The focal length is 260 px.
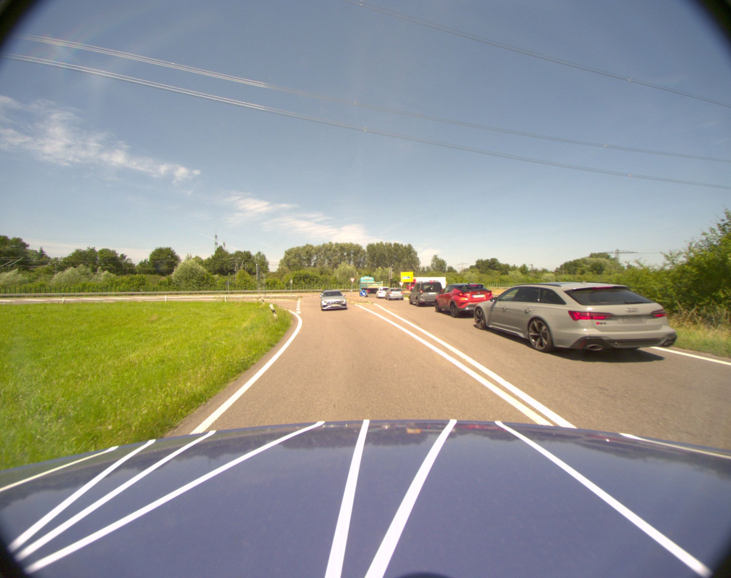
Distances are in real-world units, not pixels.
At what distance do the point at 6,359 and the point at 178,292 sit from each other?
168ft

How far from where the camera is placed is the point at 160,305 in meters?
31.4

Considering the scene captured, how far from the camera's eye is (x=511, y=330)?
6.58 meters

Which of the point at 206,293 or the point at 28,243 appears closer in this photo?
the point at 206,293

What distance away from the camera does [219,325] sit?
15456mm

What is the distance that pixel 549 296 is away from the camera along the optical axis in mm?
5514

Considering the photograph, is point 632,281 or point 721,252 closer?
point 721,252

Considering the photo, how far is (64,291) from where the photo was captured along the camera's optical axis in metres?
49.0

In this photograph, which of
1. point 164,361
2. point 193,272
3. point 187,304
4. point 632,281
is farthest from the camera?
point 193,272

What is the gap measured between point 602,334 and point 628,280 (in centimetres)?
1645

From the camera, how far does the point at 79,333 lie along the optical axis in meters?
12.8

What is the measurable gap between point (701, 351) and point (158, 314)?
1117 inches

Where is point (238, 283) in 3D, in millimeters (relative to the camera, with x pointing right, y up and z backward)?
(-28938, 1846, -57944)

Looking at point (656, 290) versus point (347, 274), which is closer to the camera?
point (656, 290)

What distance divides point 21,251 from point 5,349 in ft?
332

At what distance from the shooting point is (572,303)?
4960 mm

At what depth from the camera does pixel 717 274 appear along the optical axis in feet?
36.6

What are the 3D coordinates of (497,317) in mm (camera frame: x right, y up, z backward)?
(3700, -725, -7260)

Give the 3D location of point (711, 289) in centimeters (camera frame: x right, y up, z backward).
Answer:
(1532, 12, -1140)

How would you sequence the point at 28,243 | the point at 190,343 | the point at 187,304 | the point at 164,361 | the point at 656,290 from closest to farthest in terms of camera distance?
the point at 164,361, the point at 190,343, the point at 656,290, the point at 187,304, the point at 28,243

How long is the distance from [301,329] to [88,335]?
34.9 feet

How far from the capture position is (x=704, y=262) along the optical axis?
11.4 metres

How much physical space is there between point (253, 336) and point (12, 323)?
2141cm
